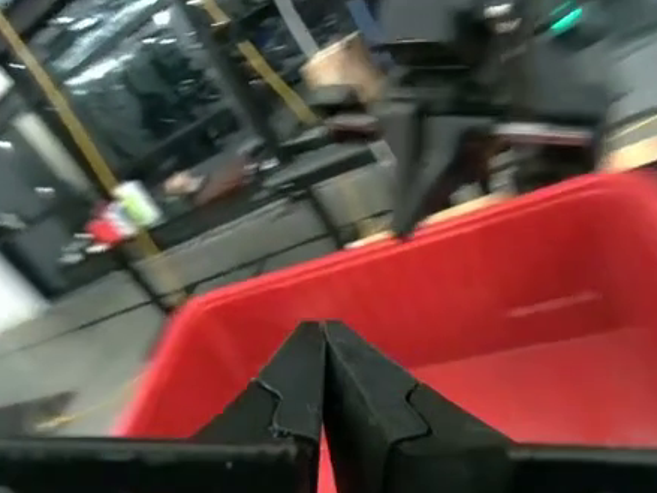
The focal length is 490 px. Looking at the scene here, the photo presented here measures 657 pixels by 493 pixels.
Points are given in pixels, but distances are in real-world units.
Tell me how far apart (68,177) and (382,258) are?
4047 mm

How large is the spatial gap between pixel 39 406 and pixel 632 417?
10.869ft

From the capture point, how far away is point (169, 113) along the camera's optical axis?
361.6 cm

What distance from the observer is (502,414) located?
1.884 ft

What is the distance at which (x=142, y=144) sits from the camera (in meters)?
3.744

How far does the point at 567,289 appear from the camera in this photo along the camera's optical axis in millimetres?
584

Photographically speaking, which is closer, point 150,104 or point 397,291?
point 397,291

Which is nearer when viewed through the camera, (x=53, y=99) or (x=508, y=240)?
(x=508, y=240)

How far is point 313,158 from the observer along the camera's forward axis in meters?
1.216

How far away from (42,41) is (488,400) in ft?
12.954

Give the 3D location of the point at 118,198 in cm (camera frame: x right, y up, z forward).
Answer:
(-105.8, 24.2, 234.2)

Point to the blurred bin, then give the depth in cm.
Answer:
(511, 327), 62.3 cm

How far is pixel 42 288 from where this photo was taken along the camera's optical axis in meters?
4.458

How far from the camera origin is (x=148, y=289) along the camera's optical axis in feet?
10.203

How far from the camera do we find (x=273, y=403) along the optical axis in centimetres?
6.4

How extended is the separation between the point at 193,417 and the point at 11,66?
385.4 cm

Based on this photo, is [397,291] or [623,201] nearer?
[623,201]

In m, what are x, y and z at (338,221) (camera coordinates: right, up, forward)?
(0.047, 0.137, 2.664)
